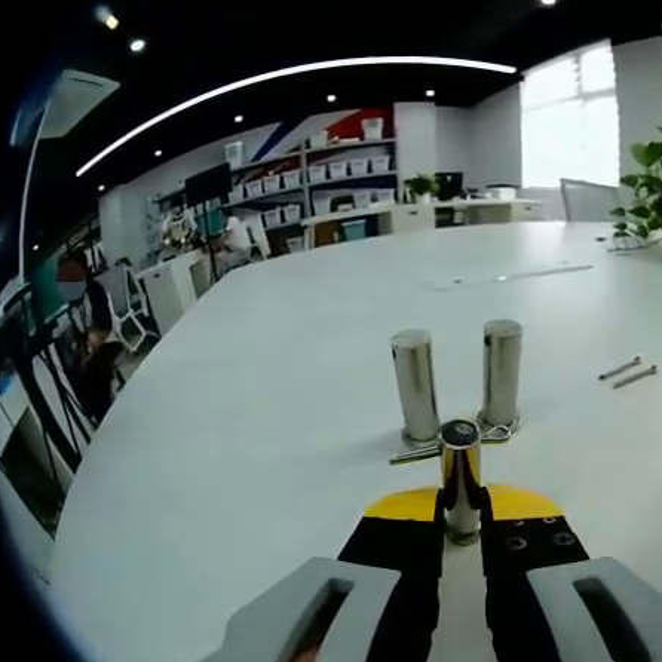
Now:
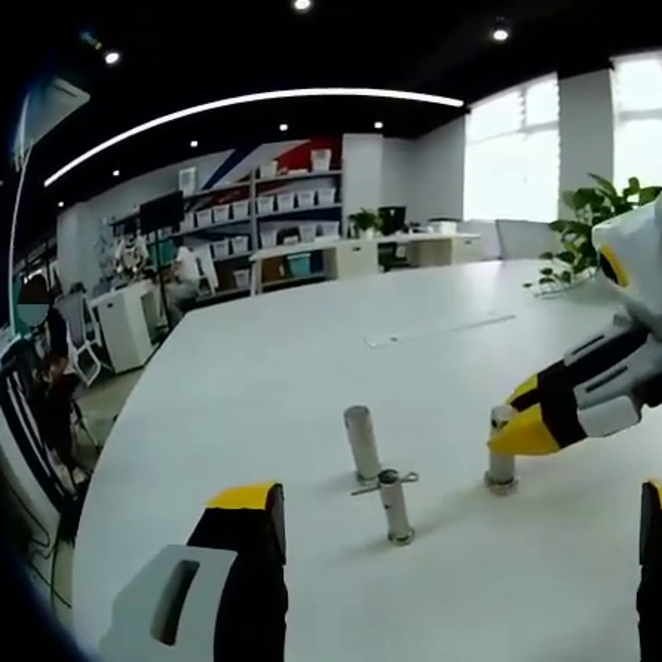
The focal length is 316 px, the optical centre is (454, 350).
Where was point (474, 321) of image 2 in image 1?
[546, 269]
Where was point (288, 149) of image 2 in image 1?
[338, 119]
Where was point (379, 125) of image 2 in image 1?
[430, 93]
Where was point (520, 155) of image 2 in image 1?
[577, 121]
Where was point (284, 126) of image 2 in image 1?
[332, 97]
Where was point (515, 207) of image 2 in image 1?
[576, 172]
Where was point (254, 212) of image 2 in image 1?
[306, 181]
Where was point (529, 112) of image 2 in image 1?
[584, 78]
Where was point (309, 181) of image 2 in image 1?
[361, 150]
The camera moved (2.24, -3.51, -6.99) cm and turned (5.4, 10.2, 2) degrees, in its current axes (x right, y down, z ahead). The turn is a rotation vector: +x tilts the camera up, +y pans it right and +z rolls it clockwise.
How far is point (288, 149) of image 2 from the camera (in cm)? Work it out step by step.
In image 1: (338, 119)
Lens distortion: too large to triangulate
Depth ≈ 392.3 cm
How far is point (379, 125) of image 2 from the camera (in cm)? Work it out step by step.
In image 1: (430, 93)
Lens distortion: too large to triangulate
Depth ≈ 445.9 cm
